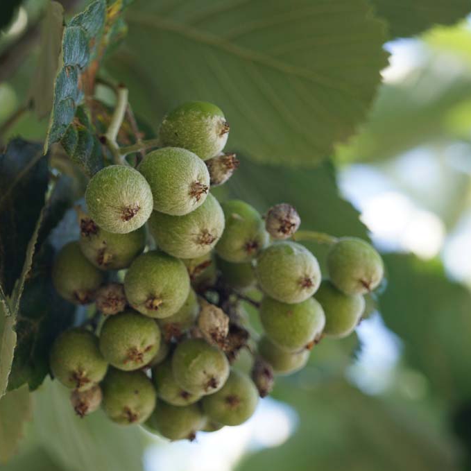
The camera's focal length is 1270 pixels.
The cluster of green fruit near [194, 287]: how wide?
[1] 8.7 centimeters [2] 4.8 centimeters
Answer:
[2] 4.8 centimeters
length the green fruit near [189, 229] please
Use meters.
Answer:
0.011 meters.
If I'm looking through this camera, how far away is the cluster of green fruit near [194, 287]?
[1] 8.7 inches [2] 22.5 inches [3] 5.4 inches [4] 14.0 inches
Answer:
[1] 8.7 inches
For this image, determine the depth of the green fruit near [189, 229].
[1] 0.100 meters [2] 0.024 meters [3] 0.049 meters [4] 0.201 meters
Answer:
[4] 0.201 meters
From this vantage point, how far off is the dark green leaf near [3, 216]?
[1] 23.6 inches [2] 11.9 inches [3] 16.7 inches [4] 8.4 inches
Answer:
[4] 8.4 inches
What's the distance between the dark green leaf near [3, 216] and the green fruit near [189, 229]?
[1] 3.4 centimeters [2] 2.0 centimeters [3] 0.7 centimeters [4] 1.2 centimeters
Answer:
[1] 3.4 centimeters
